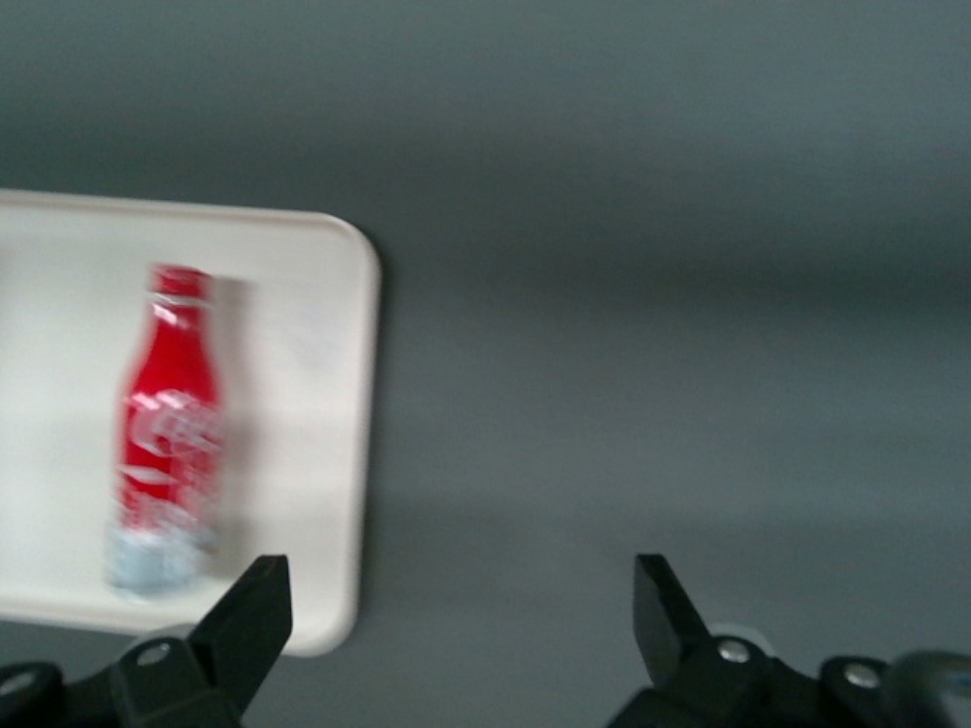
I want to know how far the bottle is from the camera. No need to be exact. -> 0.32 meters
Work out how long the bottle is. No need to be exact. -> 0.19 meters
